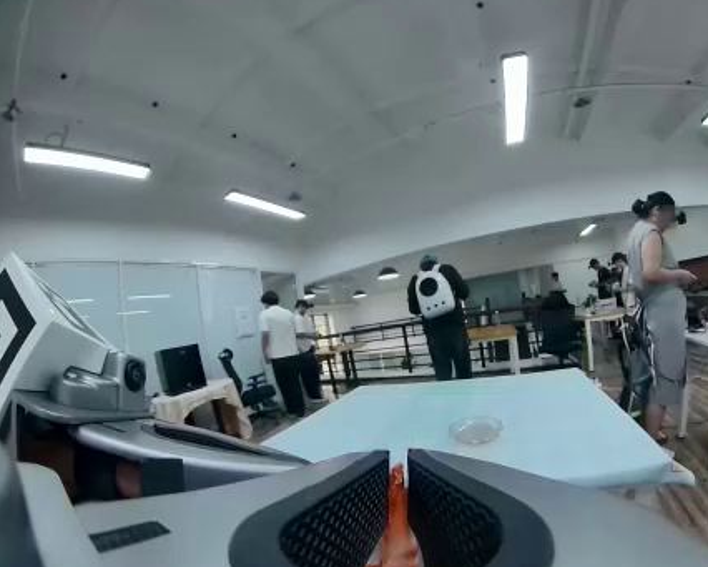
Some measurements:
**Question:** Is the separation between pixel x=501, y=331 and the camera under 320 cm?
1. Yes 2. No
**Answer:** 1

